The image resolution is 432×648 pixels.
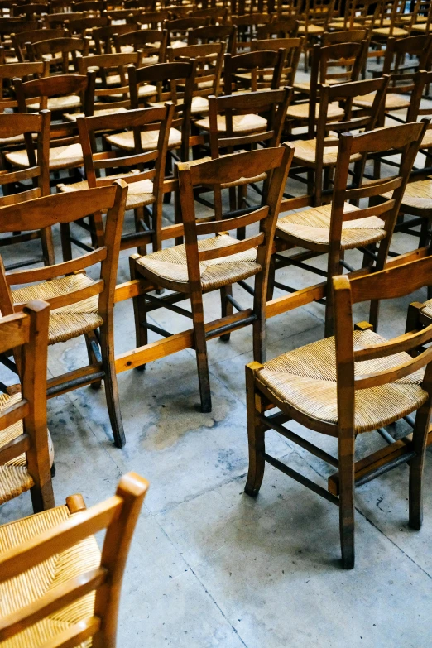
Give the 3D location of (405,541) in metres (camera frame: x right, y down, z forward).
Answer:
(0.56, 0.64, 1.93)

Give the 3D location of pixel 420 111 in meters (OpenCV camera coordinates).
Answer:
(1.15, -1.19, 3.67)

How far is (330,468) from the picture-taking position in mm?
2229

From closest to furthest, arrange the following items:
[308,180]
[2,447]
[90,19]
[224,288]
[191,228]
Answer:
[2,447]
[191,228]
[224,288]
[308,180]
[90,19]

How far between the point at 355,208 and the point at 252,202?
169 cm

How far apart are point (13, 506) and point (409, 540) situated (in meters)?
1.23

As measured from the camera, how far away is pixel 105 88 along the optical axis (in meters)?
4.54

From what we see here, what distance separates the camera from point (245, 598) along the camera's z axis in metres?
1.77

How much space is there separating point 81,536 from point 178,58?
4927 millimetres

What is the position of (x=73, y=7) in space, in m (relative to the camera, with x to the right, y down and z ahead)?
(-1.33, -2.95, 6.11)

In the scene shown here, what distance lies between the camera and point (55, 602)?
0.94 m

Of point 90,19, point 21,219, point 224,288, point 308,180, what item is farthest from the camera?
point 90,19

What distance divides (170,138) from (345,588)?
2.77m

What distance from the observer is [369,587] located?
1.79 meters

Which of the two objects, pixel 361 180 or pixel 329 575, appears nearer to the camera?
pixel 329 575

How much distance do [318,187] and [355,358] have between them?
186 centimetres

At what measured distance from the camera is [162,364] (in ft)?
9.23

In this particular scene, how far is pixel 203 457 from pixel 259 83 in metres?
3.25

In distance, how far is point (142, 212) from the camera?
343 cm

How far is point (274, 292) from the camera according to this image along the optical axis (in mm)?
3369

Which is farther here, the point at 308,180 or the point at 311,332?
the point at 308,180

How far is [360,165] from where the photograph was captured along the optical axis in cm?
328

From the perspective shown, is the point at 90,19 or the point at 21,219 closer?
the point at 21,219
